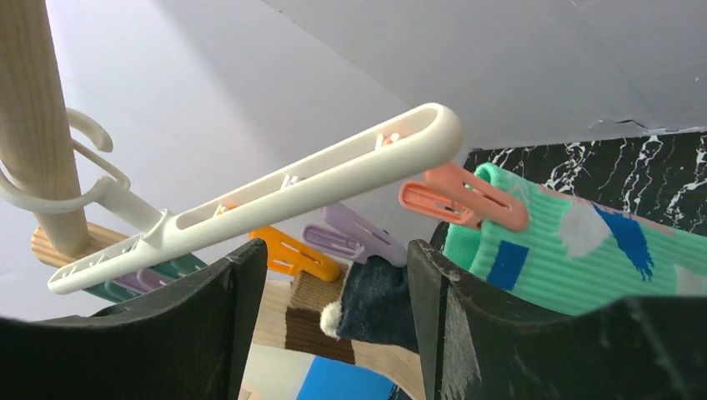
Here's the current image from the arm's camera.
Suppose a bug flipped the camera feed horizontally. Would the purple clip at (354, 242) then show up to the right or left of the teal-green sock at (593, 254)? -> Right.
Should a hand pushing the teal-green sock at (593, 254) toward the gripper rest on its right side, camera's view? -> Yes.
